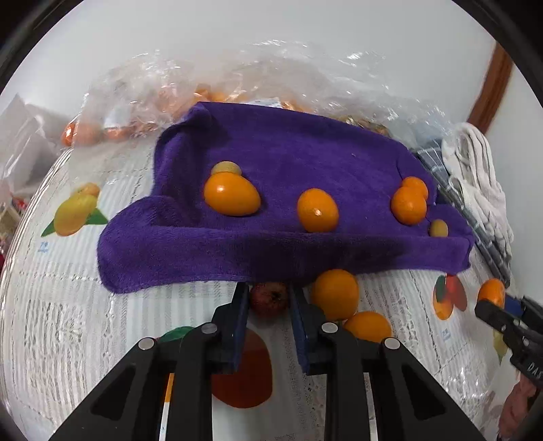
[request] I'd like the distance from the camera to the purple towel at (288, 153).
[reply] Approx. 22.9 cm
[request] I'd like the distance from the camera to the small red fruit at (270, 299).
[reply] Approx. 11.2 cm
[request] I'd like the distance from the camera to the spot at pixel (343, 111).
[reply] Approx. 26.7 cm
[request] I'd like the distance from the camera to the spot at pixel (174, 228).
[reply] Approx. 10.3 cm
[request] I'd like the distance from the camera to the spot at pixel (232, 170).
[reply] Approx. 16.0 cm
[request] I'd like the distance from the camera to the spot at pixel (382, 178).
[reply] Approx. 24.4 cm
